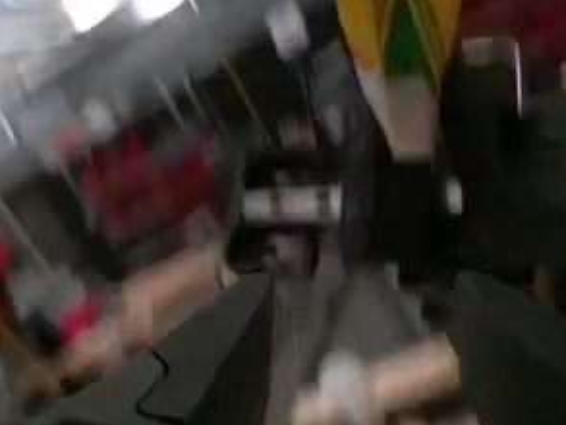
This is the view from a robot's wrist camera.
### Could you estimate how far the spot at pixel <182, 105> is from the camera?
~15.7ft

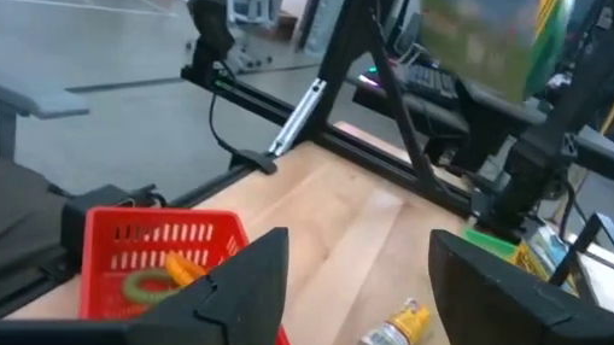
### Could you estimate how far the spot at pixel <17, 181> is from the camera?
~2.0ft

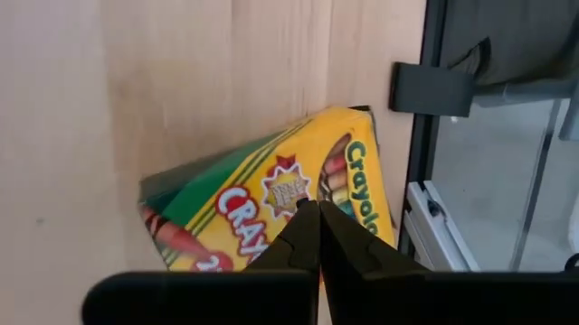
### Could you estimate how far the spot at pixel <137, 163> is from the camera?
~0.4ft

